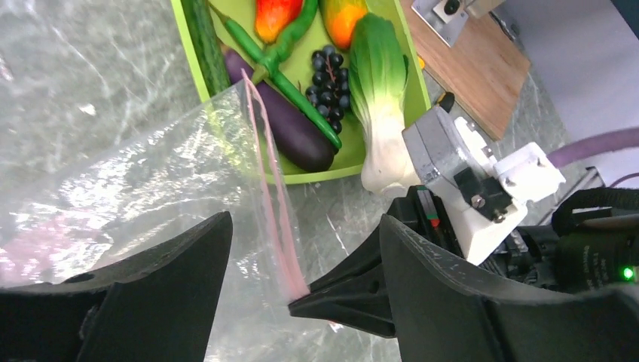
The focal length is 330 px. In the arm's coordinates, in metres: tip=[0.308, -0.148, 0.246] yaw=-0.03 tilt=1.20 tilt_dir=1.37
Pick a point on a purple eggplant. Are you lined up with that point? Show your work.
Purple eggplant: pixel (302, 143)
Going straight down, the gripper lands at: (225, 251)
Offset right in the picture ≈ 0.061 m
Offset up in the picture ≈ 0.112 m
Picture right, in the arm's axes = (cos(yaw), sin(yaw)) = (cos(-0.03), sin(-0.03)) = (1.000, -0.030)
Picture up, in the arm's axes = (-sin(yaw), cos(yaw)) = (0.030, 1.000)
Move = offset right × picture right + offset up × picture up = 0.061 × (1.000, -0.030) + 0.112 × (0.030, 1.000) = (0.064, 0.110) m
Goal = tip + move = (0.308, -0.148) + (0.064, 0.110) = (0.372, -0.038) m
Distance to move = √(0.064² + 0.110²) = 0.127 m
Lined up (within 0.02 m)? 0.127 ≥ 0.02, so no
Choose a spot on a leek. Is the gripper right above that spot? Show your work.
Leek: pixel (378, 68)
Going straight down, the gripper lands at: (225, 251)
Offset right in the picture ≈ 0.131 m
Offset up in the picture ≈ 0.198 m
Picture right, in the arm's axes = (cos(yaw), sin(yaw)) = (cos(-0.03), sin(-0.03)) = (1.000, -0.030)
Picture up, in the arm's axes = (-sin(yaw), cos(yaw)) = (0.030, 1.000)
Move = offset right × picture right + offset up × picture up = 0.131 × (1.000, -0.030) + 0.198 × (0.030, 1.000) = (0.137, 0.194) m
Goal = tip + move = (0.308, -0.148) + (0.137, 0.194) = (0.445, 0.046) m
Distance to move = √(0.137² + 0.194²) = 0.237 m
Lined up (within 0.02 m)? 0.237 ≥ 0.02, so no
